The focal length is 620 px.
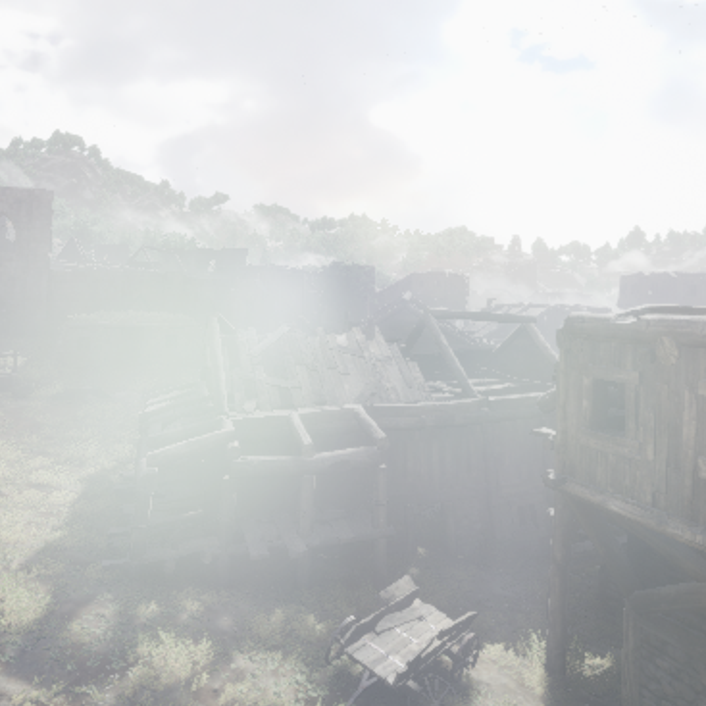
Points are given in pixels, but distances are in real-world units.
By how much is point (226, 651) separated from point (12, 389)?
2608cm

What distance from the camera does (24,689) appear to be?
13330 millimetres

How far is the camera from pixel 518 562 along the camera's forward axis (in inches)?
876

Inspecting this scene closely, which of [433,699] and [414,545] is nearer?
[433,699]

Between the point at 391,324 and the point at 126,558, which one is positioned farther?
the point at 391,324

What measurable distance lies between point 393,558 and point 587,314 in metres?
12.9

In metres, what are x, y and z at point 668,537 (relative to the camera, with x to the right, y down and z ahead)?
(5.28, 2.98, 11.10)

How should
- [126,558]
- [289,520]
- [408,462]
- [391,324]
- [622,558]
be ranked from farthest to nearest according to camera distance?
1. [391,324]
2. [408,462]
3. [289,520]
4. [126,558]
5. [622,558]

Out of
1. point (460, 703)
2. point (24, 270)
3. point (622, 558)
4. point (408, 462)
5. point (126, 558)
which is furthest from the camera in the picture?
point (24, 270)

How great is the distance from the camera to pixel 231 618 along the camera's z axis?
53.3 feet

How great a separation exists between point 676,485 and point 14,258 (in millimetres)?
46309

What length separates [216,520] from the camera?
18.3 meters

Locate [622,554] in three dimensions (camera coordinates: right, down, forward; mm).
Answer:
(5152, 3736, 12725)

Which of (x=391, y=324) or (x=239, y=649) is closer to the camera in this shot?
(x=239, y=649)

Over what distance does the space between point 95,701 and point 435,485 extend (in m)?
12.3

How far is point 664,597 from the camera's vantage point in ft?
38.9

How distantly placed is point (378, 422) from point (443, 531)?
576 centimetres

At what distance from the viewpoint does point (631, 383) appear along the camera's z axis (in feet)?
34.6

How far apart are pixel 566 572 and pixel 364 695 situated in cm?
529

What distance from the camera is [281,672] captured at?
1457 centimetres

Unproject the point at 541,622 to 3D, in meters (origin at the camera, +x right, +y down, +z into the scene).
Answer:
(5.28, 7.35, 18.92)

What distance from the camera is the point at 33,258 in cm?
4454

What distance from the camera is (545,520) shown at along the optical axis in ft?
77.8
